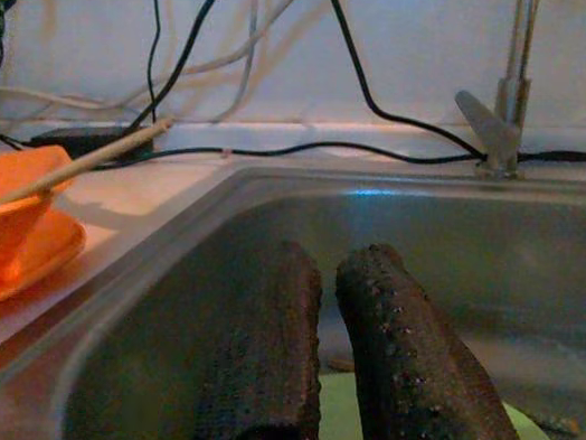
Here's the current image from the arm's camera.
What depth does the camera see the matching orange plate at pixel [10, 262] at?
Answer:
Maybe 9.5 inches.
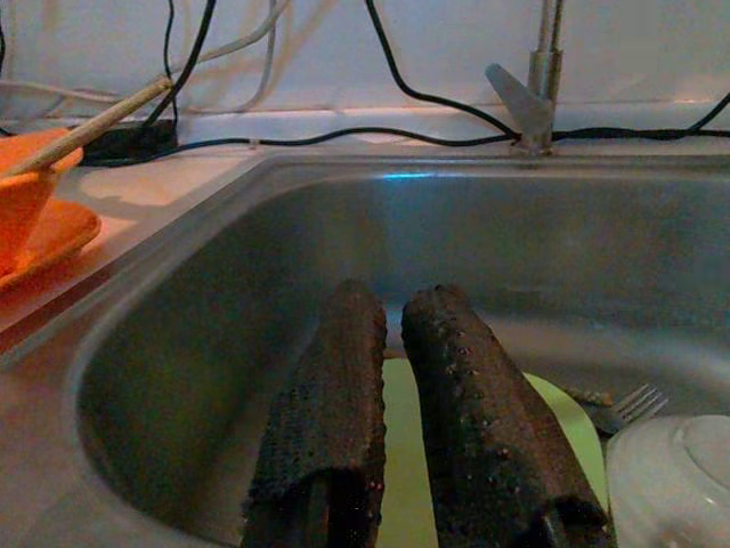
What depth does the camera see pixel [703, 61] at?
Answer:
Maybe 16.0 inches.
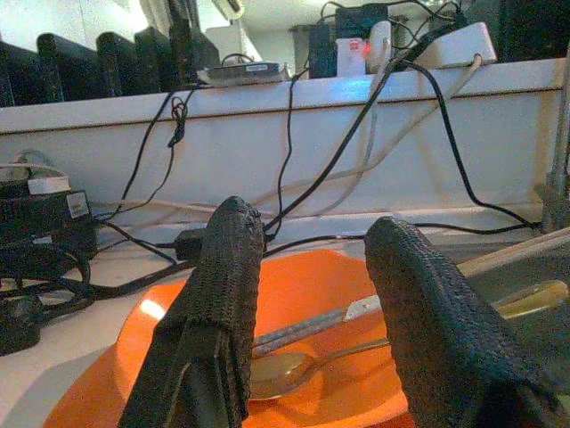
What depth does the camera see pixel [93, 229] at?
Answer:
Maybe 21.5 inches.
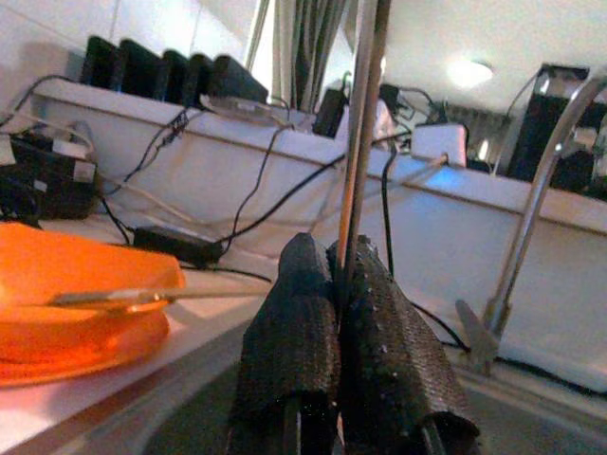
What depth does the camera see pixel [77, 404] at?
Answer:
Maybe 9.1 inches.
